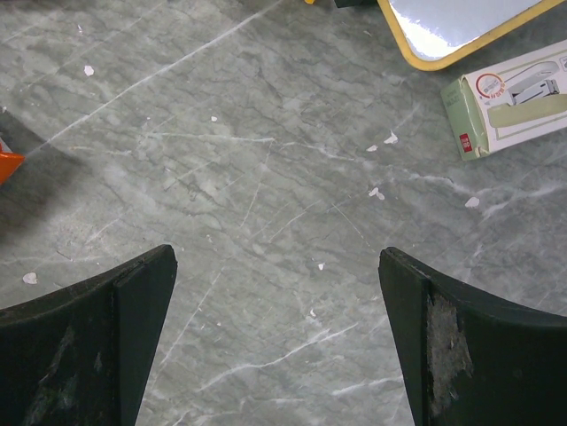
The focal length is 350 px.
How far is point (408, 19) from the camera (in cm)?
22.4
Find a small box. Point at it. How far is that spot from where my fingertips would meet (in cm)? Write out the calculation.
Where the fingertips would meet: at (282, 250), depth: about 14.9 cm
Small box: at (510, 102), depth: about 22.0 cm
Forward = object depth - fingertip depth = 22.0 - 14.9 = 7.1 cm
Right of the fingertips: about 14.4 cm
Down from the fingertips: about -8.5 cm
Straight-line distance = sqrt(forward^2 + right^2 + down^2) = sqrt(7.1^2 + 14.4^2 + (-8.5)^2) = 18.2 cm
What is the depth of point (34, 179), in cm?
25.5
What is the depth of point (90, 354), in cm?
8.3
